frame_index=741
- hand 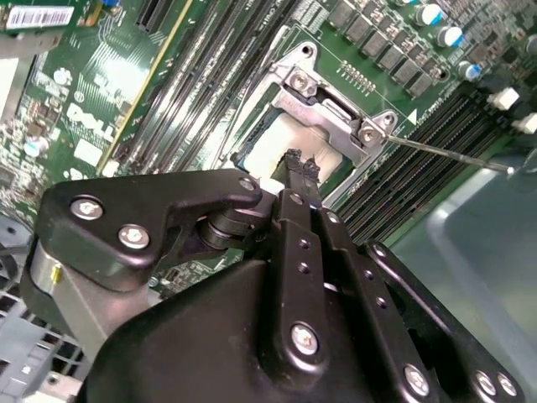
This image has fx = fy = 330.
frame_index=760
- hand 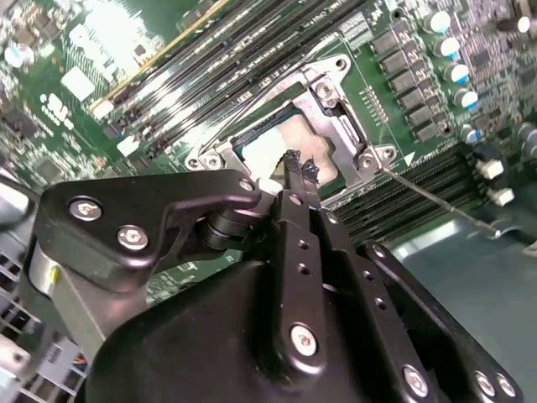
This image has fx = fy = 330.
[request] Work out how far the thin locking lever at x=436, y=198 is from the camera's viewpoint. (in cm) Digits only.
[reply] 19.3
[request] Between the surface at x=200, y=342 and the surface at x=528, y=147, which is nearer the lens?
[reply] surface at x=200, y=342
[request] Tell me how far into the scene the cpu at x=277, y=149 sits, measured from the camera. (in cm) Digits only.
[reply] 17.7
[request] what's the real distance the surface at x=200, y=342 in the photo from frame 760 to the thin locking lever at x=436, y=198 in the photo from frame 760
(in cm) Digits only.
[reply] 17.5
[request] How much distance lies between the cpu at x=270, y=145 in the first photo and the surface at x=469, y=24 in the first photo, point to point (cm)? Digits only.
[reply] 10.9
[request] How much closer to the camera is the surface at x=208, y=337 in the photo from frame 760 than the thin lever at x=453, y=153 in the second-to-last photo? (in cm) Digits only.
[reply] 11.9
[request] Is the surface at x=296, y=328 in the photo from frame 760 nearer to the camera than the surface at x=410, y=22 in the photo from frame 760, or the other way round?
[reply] surface at x=296, y=328 in the photo from frame 760
